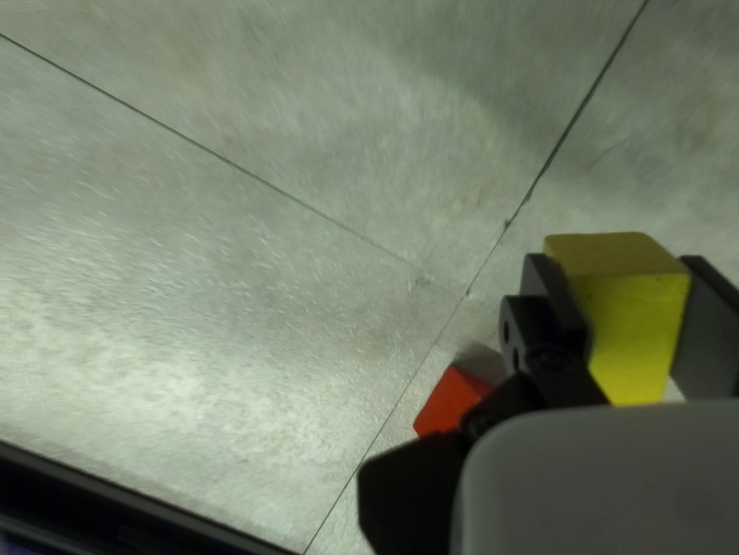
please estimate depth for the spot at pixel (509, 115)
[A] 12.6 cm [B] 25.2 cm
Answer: B
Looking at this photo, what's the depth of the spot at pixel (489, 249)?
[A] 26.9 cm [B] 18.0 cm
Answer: A
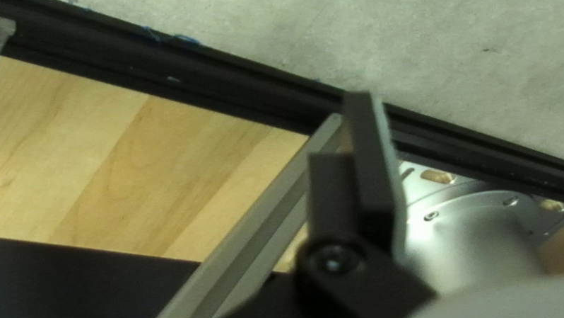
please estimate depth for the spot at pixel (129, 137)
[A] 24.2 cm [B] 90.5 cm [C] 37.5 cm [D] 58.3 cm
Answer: C
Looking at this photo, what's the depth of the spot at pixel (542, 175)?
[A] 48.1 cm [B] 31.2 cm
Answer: A
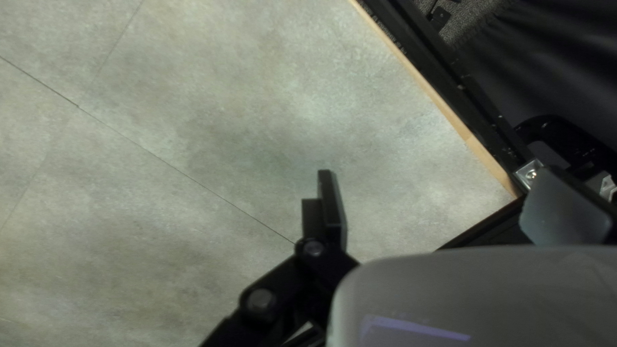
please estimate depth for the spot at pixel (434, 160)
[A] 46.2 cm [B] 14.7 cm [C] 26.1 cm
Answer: C
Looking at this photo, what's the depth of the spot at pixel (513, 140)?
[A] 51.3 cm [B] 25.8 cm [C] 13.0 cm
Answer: B
